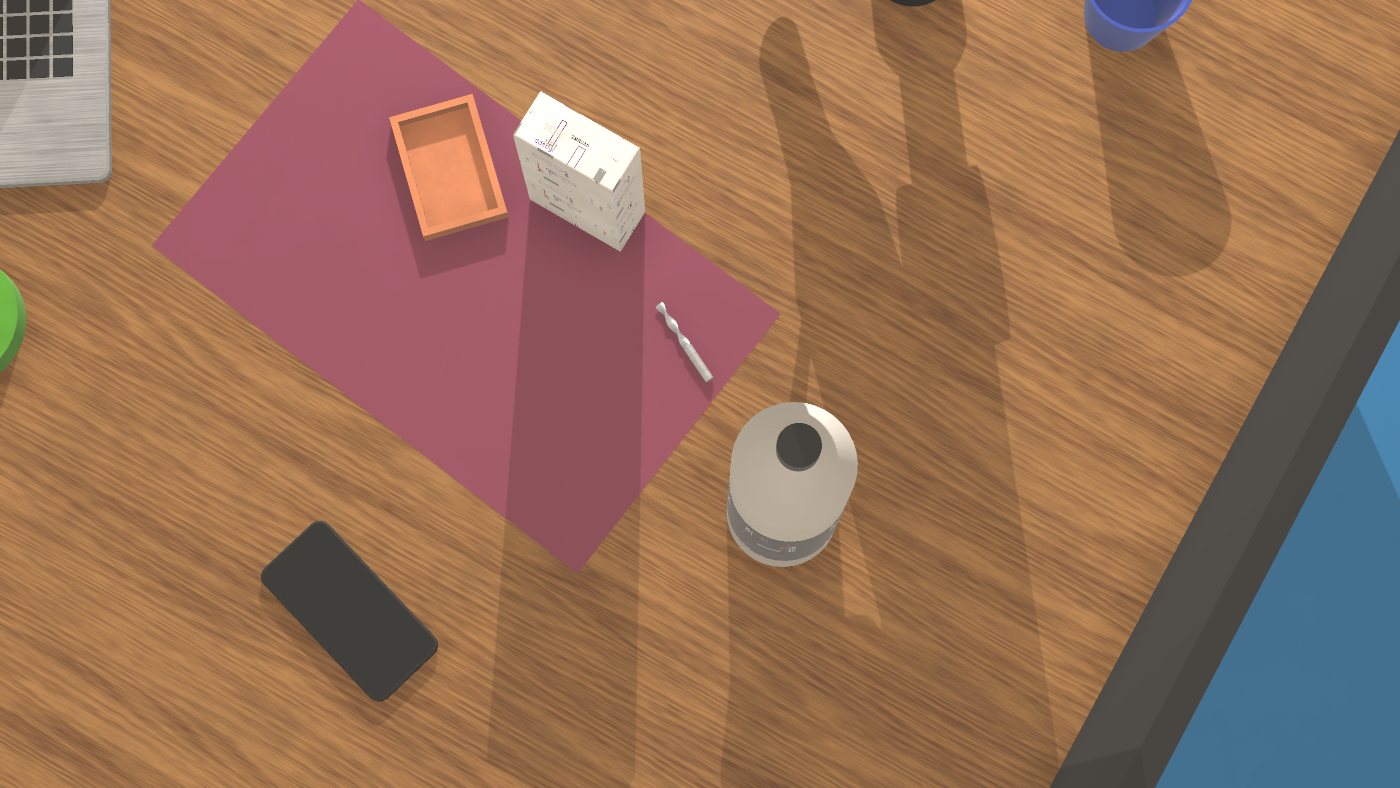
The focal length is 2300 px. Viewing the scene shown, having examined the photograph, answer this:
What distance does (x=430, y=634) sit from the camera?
1.793m

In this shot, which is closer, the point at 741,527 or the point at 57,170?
the point at 741,527

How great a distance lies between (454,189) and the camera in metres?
1.866

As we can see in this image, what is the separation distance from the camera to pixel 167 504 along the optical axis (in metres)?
1.820

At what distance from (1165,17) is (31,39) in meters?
0.926

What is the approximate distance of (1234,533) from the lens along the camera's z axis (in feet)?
5.149

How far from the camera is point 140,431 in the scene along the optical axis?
6.008ft

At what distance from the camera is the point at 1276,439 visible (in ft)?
5.301

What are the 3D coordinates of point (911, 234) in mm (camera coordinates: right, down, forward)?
(172, -129, 1863)

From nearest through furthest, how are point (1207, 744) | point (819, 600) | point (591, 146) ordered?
point (591, 146) → point (819, 600) → point (1207, 744)

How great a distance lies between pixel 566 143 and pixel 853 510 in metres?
0.376

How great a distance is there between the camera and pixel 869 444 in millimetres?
1830

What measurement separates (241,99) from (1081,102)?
0.689m

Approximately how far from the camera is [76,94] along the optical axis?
6.142 feet

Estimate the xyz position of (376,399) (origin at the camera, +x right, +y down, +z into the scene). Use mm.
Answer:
(-259, 4, 1836)

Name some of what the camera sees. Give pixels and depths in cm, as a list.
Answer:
- bottle [789, 483]: 154.5 cm

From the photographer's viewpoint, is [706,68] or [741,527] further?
[706,68]

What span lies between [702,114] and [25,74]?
21.79 inches
